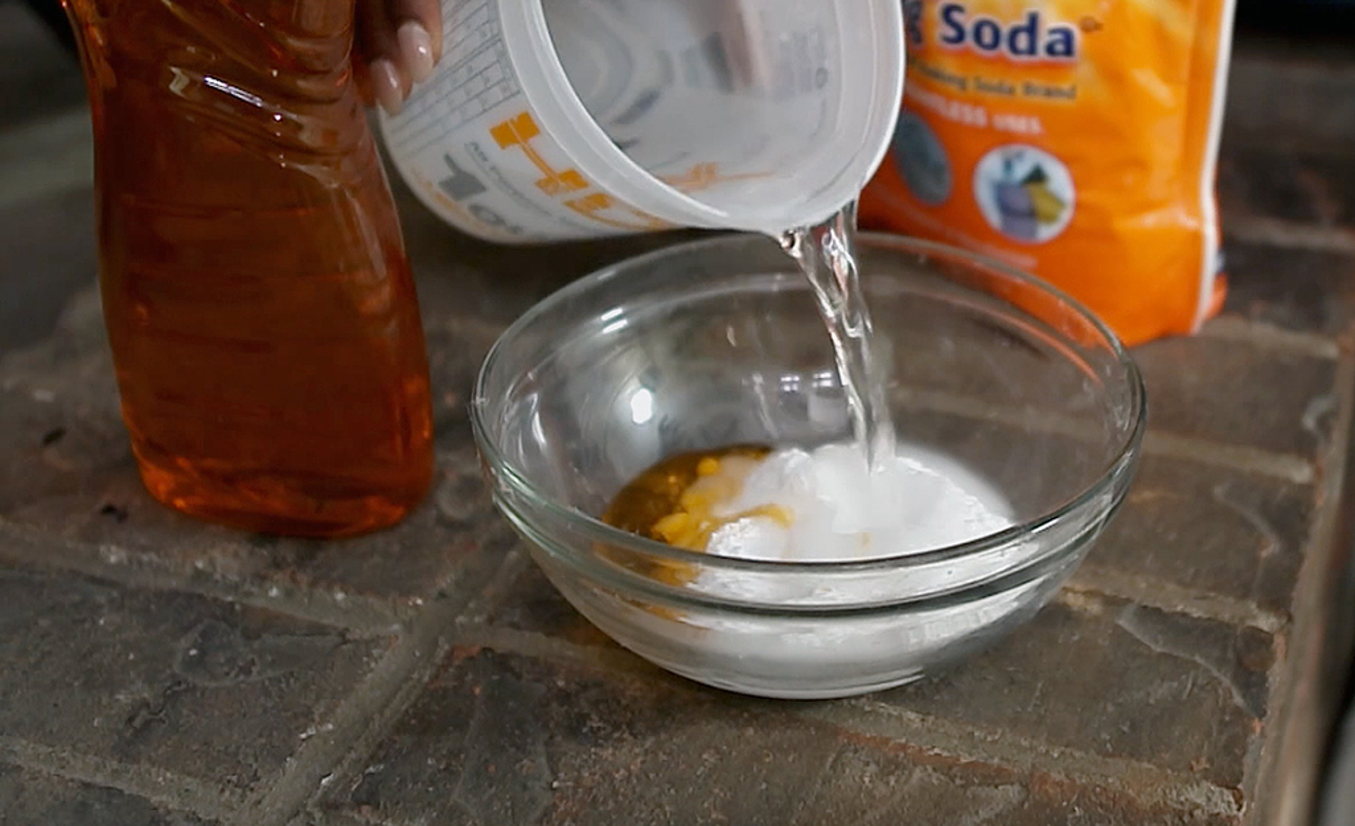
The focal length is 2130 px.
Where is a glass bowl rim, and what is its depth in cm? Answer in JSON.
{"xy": [805, 567], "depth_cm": 58.2}
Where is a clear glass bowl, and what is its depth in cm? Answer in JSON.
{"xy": [780, 393], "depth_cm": 77.0}
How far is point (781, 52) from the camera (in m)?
0.699
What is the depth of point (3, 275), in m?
0.892
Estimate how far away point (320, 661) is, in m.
0.658
